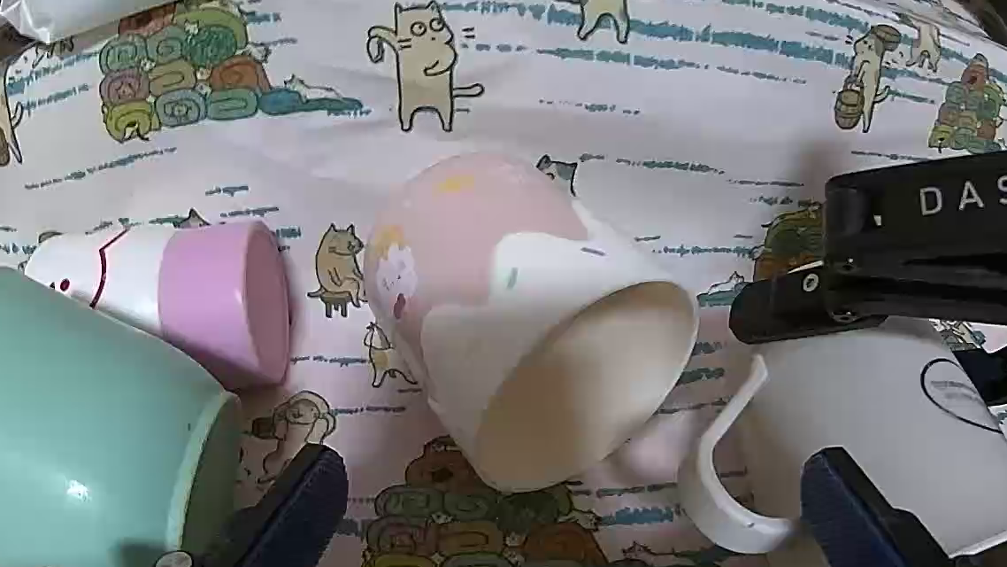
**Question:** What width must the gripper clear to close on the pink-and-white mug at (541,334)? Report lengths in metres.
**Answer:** 0.070

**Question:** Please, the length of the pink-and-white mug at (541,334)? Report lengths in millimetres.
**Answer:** 117

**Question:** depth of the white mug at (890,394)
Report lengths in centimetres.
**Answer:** 11.6

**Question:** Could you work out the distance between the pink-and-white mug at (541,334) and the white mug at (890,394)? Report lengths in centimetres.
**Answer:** 8.8

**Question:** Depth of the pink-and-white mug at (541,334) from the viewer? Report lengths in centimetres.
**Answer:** 12.8

